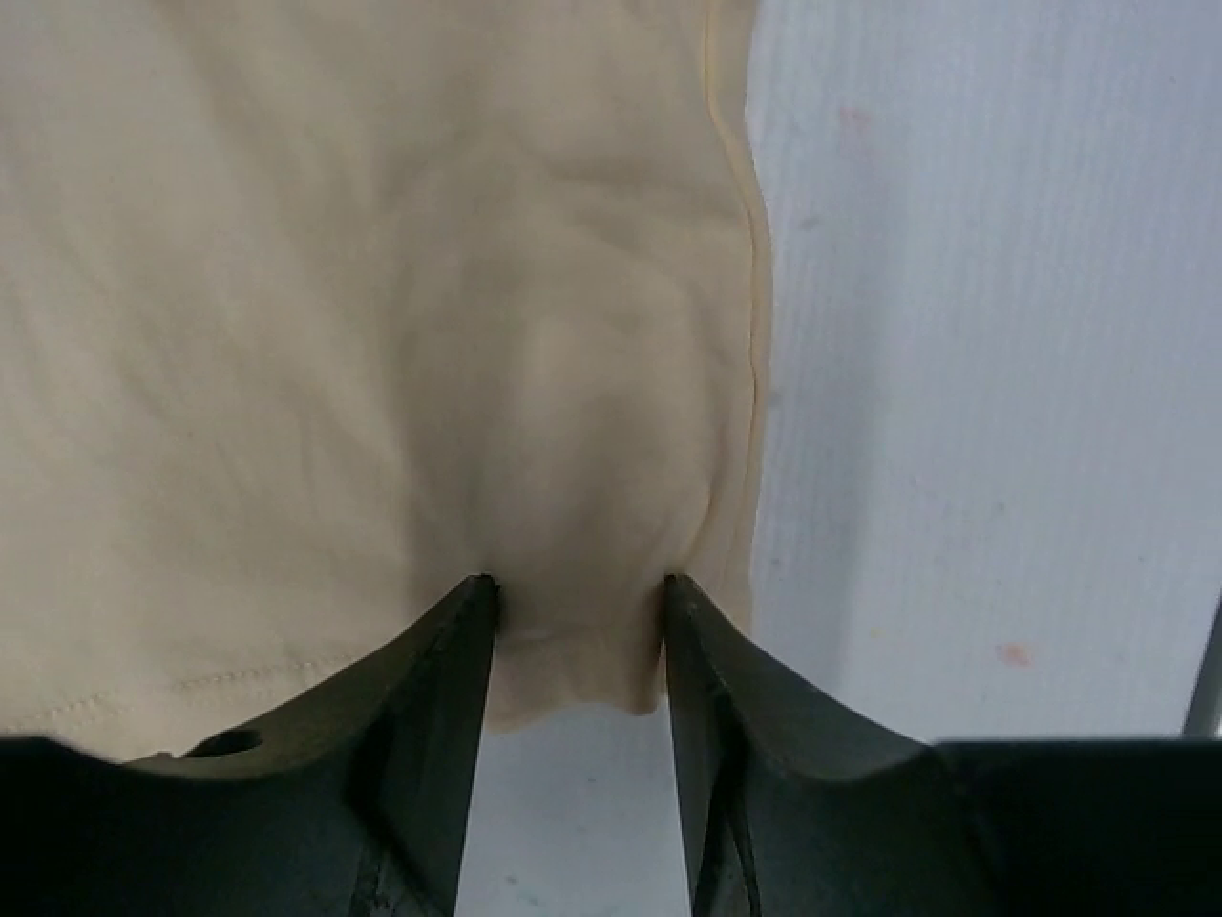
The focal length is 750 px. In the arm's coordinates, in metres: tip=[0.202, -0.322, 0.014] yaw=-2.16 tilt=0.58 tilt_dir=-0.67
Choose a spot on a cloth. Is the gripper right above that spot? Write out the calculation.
Cloth: pixel (384, 287)
Where the gripper would land: (582, 581)
Error right in the image: about -0.035 m
Error up in the image: about 0.057 m
Image right, in the arm's axes = (cos(yaw), sin(yaw)) = (cos(-2.16), sin(-2.16)) = (-0.556, -0.831)
Image up, in the arm's axes = (-sin(yaw), cos(yaw)) = (0.831, -0.556)
Move = error right * image right + error up * image up = -0.035 * (-0.556, -0.831) + 0.057 * (0.831, -0.556) = (0.067, -0.003) m
Goal = tip + move = (0.202, -0.322) + (0.067, -0.003) = (0.269, -0.325) m
Length of the move = sqrt(0.067^2 + (-0.003)^2) = 0.067 m
Lined up (within 0.02 m)? 0.067 >= 0.02, so no
